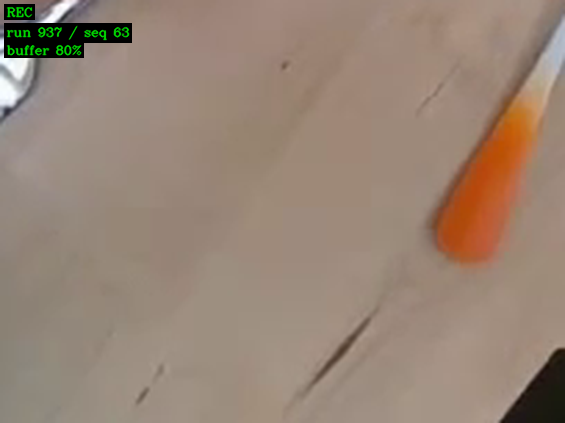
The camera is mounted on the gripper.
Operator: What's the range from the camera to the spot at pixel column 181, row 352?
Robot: 25.3 cm
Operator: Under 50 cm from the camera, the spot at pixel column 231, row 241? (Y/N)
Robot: Y
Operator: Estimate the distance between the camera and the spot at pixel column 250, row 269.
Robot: 25.6 cm
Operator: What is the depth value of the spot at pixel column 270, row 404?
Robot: 25.8 cm
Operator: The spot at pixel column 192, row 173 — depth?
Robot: 25.2 cm
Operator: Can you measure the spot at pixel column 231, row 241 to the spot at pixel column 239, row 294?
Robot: 1.5 cm
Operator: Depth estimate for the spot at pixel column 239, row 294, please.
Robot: 25.6 cm
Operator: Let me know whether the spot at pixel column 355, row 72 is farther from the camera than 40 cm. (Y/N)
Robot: N
